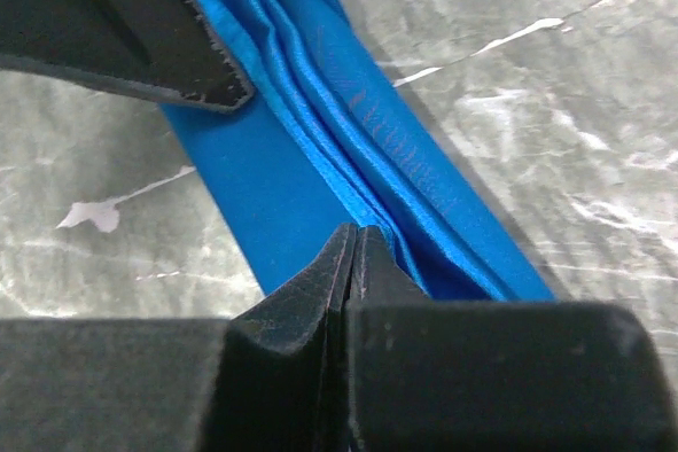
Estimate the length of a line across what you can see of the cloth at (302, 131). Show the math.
True size ≈ 7.4 cm
Opposite edges: (212, 194), (384, 76)
Size in the image = √((384 - 212)² + (194 - 76)²) = 209 px
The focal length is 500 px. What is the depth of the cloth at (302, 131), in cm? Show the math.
Depth = focal length · true size / size in the image = 500 · 7.4 / 209 = 17.7 cm
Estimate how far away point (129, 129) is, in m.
0.21
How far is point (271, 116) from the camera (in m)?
0.18
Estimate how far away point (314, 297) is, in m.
0.09
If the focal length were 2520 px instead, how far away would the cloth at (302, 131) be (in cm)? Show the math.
Depth = focal length · true size / size in the image = 2520 · 7.4 / 209 = 89.2 cm
